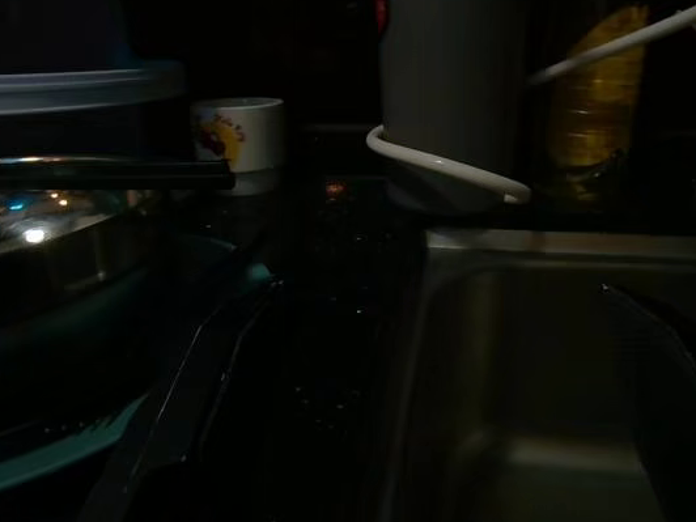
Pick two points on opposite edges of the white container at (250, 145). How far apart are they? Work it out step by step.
True span ≈ 7.7 cm
Opposite edges: (195, 148), (283, 144)
Span in pixels = √((283 - 195)² + (148 - 144)²) = 88 px
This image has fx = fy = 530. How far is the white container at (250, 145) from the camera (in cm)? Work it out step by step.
Distance from the camera = focal length · true span / span in pixels = 530 · 7.7 / 88 = 46.4 cm
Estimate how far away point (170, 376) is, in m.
0.074
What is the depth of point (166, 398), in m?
0.071
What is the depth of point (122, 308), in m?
0.215
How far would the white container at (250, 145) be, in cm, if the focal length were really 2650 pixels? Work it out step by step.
Distance from the camera = focal length · true span / span in pixels = 2650 · 7.7 / 88 = 231.9 cm
